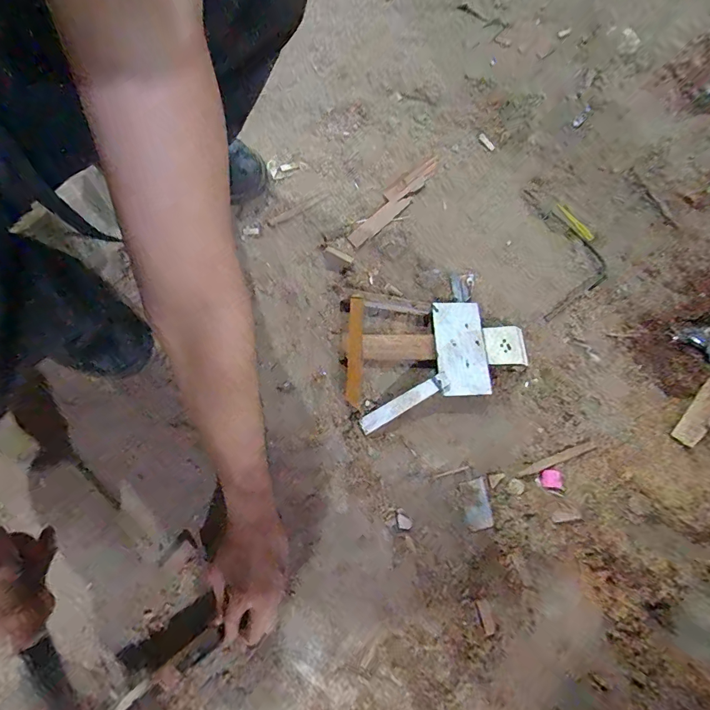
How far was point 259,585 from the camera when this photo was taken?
443 mm

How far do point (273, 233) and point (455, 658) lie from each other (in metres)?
0.575

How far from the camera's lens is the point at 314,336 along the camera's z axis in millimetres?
545

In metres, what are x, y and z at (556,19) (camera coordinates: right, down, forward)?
(0.328, -0.544, 0.654)

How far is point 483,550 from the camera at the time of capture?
475 millimetres

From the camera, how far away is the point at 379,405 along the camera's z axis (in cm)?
51.4

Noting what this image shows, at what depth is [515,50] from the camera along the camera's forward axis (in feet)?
2.164

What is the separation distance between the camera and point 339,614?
1.488 feet

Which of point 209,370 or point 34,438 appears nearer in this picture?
point 209,370

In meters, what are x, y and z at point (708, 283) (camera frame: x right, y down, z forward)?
(0.472, -0.096, 0.539)

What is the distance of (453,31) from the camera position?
0.655 m

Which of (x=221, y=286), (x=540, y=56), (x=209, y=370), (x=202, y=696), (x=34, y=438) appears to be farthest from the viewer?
(x=540, y=56)

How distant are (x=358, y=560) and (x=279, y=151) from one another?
57.3 cm

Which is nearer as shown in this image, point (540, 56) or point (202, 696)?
point (202, 696)

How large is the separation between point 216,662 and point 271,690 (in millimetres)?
68

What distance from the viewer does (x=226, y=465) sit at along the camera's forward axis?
38.2 centimetres

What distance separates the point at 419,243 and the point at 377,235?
0.061 meters

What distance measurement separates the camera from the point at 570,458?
49.6 cm

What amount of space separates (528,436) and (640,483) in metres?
0.135

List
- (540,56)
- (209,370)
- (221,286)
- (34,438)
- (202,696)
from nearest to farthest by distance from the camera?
(221,286) < (209,370) < (202,696) < (34,438) < (540,56)

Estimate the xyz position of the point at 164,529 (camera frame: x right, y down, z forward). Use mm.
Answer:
(-227, 208, 480)

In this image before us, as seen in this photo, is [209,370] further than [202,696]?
No

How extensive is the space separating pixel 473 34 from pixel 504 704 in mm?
900
